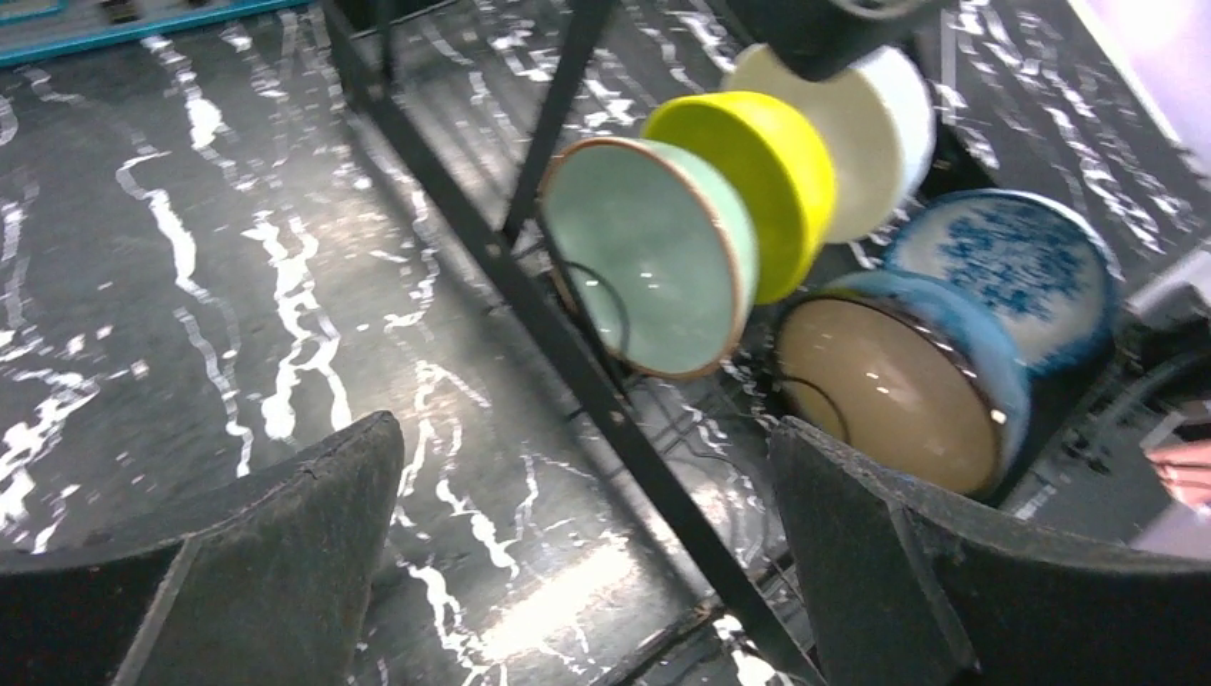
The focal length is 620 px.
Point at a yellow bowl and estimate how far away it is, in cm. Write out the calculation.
Position in the image: (737, 127)
Opposite edges: (703, 94), (814, 257)
Apparent size = sqrt((814 - 703)^2 + (257 - 94)^2) = 197 px
Real size ≈ 9.0 cm
Distance = focal length * real size / apparent size = 620 * 9.0 / 197 = 28.3 cm
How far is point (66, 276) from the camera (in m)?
0.28
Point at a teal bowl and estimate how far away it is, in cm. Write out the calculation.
Position in the image: (649, 225)
Opposite edges: (604, 137), (718, 364)
Apparent size = sqrt((718 - 604)^2 + (364 - 137)^2) = 254 px
Real size ≈ 11.1 cm
Distance = focal length * real size / apparent size = 620 * 11.1 / 254 = 27.1 cm
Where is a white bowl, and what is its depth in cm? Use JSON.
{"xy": [868, 107], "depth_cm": 29.0}
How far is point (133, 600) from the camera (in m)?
0.06
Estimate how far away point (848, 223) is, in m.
0.34
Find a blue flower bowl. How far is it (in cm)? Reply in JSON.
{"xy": [998, 242], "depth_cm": 37.3}
